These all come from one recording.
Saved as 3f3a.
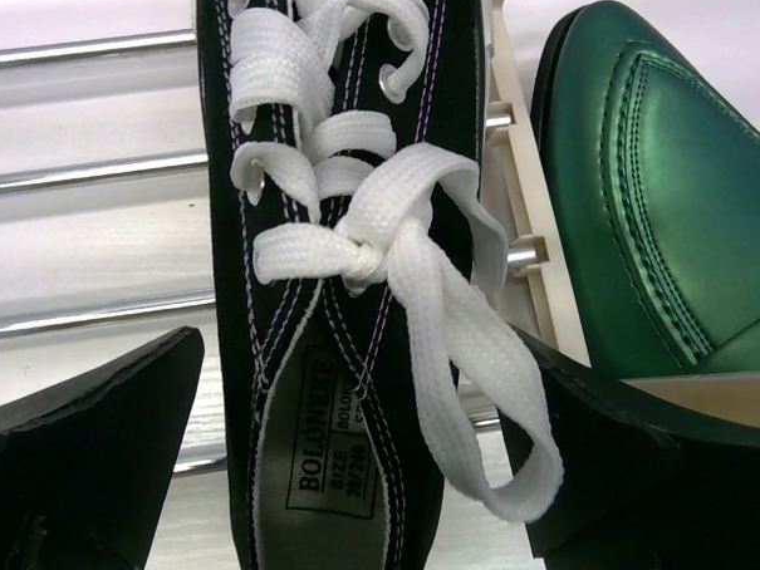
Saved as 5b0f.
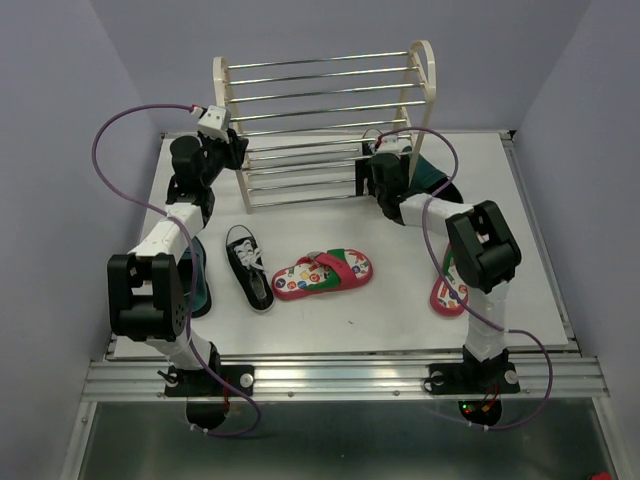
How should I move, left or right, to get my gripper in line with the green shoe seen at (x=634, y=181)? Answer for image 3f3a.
Right.
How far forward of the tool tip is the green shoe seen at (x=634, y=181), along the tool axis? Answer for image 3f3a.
5.4 cm.
